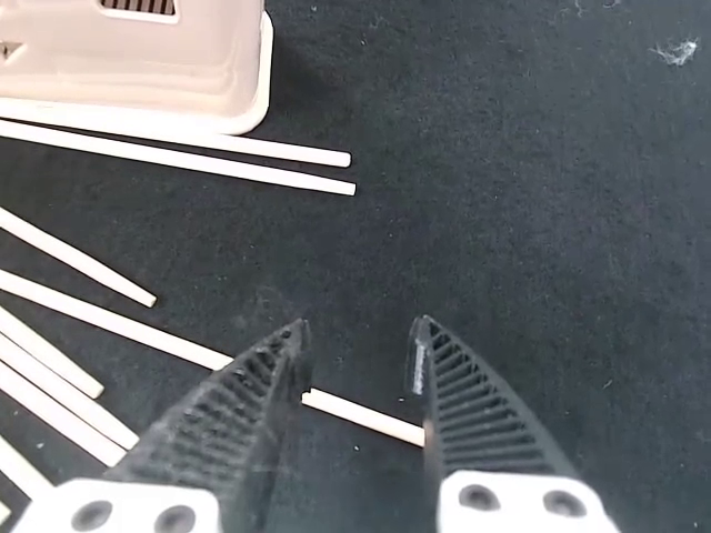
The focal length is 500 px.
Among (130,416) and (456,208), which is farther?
(456,208)

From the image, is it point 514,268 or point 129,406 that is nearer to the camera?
point 129,406

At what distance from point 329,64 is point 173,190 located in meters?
0.09

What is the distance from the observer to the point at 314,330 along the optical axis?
187 mm

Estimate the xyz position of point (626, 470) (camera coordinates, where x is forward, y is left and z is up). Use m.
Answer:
(0.186, -0.102, -0.077)

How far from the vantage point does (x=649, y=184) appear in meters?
0.23

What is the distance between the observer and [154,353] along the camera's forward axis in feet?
0.59

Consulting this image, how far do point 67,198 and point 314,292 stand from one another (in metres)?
0.10

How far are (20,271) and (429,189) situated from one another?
159 millimetres

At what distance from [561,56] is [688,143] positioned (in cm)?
7.2

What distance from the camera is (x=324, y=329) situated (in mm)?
188

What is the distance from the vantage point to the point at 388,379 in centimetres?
18.6

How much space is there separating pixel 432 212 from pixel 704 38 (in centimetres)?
18.5

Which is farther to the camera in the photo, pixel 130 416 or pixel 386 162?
pixel 386 162

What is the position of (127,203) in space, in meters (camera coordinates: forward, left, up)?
(0.195, 0.085, 0.022)

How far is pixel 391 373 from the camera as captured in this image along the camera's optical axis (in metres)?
0.19

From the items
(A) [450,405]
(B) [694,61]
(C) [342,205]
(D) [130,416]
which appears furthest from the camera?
(B) [694,61]

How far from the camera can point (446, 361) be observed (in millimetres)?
115

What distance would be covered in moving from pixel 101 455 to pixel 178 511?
115mm

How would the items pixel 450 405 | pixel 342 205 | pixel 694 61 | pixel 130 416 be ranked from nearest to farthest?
pixel 450 405, pixel 130 416, pixel 342 205, pixel 694 61

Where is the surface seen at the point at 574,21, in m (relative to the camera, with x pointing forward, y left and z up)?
(0.253, -0.113, 0.119)

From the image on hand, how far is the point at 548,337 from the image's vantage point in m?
0.20

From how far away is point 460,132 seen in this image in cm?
22.4
